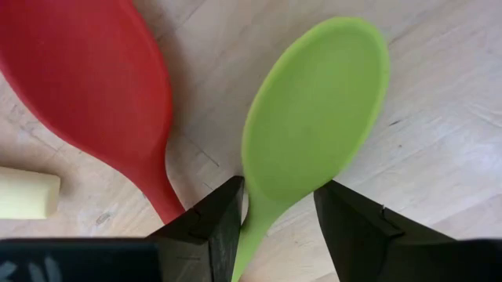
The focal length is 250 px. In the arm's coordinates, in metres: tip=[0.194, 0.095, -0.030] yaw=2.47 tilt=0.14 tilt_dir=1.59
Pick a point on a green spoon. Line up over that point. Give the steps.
Green spoon: at (314, 110)
Spot straight below the gripper: (277, 186)
Error right in the image ≈ 0.009 m
Error up in the image ≈ 0.039 m
Image right, in the arm's axes = (cos(yaw), sin(yaw)) = (cos(2.47), sin(2.47)) = (-0.783, 0.622)
Image up, in the arm's axes = (-sin(yaw), cos(yaw)) = (-0.622, -0.783)
Move = error right × image right + error up × image up = 0.009 × (-0.783, 0.622) + 0.039 × (-0.622, -0.783) = (-0.031, -0.025) m
Target = tip + move = (0.194, 0.095) + (-0.031, -0.025) = (0.163, 0.070) m
Length of the move = √((-0.031)² + (-0.025)²) = 0.040 m
Lined up to begin with (within 0.02 m)? 0.040 ≥ 0.02, so no
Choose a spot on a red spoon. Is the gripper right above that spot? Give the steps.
Red spoon: at (93, 86)
Spot straight below the gripper: (277, 186)
Error right in the image ≈ -0.066 m
Error up in the image ≈ 0.043 m
Image right, in the arm's axes = (cos(yaw), sin(yaw)) = (cos(2.47), sin(2.47)) = (-0.783, 0.622)
Image up, in the arm's axes = (-sin(yaw), cos(yaw)) = (-0.622, -0.783)
Move = error right × image right + error up × image up = -0.066 × (-0.783, 0.622) + 0.043 × (-0.622, -0.783) = (0.025, -0.075) m
Target = tip + move = (0.194, 0.095) + (0.025, -0.075) = (0.219, 0.020) m
Length of the move = √(0.025² + (-0.075)²) = 0.079 m
Lined up (within 0.02 m)? 0.079 ≥ 0.02, so no
